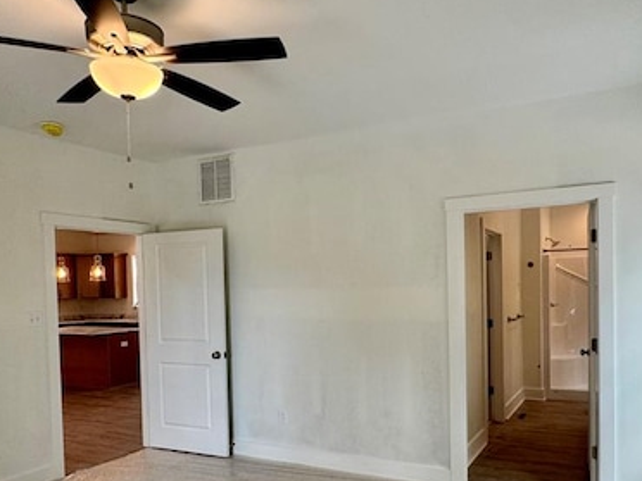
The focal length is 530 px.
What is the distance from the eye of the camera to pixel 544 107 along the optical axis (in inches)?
135

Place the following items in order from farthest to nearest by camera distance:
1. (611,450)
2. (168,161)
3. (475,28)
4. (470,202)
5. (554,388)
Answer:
1. (554,388)
2. (168,161)
3. (470,202)
4. (611,450)
5. (475,28)

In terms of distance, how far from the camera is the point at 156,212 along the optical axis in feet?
16.9

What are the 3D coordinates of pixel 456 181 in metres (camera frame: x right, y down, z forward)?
(0.95, -0.39, 3.70)

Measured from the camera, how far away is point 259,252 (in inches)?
178

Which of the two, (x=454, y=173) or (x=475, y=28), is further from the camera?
(x=454, y=173)

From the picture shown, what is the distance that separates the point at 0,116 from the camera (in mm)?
3813

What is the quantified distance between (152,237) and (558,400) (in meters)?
5.03

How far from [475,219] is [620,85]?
142 centimetres

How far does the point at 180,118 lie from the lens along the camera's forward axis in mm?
3826

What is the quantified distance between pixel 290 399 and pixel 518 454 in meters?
1.99

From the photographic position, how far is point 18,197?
410cm

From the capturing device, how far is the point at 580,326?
259 inches

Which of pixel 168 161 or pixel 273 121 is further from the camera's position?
pixel 168 161

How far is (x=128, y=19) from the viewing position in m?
2.14

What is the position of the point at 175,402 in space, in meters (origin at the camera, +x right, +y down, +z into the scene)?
(-1.30, 1.48, 4.72)

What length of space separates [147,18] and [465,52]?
1513 millimetres

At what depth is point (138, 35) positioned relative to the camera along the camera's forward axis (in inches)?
82.2

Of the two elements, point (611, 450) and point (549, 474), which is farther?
point (549, 474)

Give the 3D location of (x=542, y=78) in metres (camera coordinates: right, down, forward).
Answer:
(1.29, -0.92, 3.10)

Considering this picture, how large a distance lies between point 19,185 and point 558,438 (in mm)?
4958

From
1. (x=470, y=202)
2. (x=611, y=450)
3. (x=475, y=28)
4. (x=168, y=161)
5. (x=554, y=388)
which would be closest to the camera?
(x=475, y=28)

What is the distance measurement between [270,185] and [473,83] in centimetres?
193
